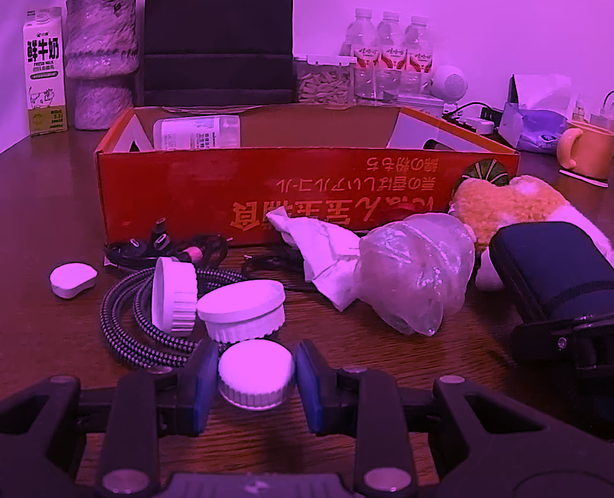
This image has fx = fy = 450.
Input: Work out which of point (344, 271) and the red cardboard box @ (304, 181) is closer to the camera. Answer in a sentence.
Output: Depth-wise, of point (344, 271) and the red cardboard box @ (304, 181), the nearer is point (344, 271).
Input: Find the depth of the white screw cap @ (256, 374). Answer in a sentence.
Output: Judging by eye, the white screw cap @ (256, 374) is 13.5 cm from the camera.
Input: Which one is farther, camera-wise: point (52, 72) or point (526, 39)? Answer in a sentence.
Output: Ranking point (52, 72) and point (526, 39) by depth, the farther comes out as point (526, 39).
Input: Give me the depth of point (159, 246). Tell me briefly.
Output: The image puts point (159, 246) at a depth of 25.1 cm.
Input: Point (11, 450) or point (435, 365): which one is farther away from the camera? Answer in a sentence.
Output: Seen from the camera, of point (11, 450) and point (435, 365) the further one is point (435, 365).
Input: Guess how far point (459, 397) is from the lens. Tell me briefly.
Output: The camera is separated from point (459, 397) by 9.0 cm.
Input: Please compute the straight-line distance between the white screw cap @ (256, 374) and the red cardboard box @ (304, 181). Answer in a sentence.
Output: The white screw cap @ (256, 374) and the red cardboard box @ (304, 181) are 19.1 cm apart.
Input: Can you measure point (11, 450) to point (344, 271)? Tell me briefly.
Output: From point (11, 450) to point (344, 271) it is 22.0 cm.
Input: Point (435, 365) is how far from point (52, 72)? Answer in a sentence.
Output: Point (435, 365) lies at a distance from point (52, 72) of about 76.5 cm.
